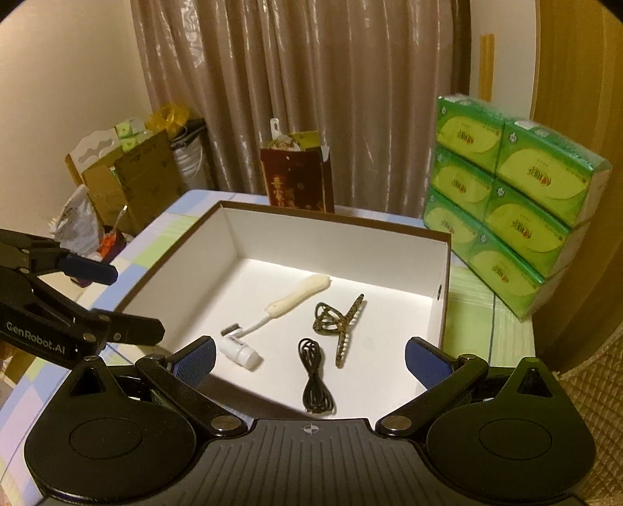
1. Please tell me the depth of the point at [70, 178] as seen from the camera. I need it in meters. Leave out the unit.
1.054
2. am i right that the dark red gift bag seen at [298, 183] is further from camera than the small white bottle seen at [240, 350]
yep
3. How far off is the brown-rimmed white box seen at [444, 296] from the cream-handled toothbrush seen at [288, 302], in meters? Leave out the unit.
0.211
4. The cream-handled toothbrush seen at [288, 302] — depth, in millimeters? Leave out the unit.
398
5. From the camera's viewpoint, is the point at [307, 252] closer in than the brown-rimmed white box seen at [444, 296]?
nope
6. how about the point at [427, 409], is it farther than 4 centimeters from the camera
yep
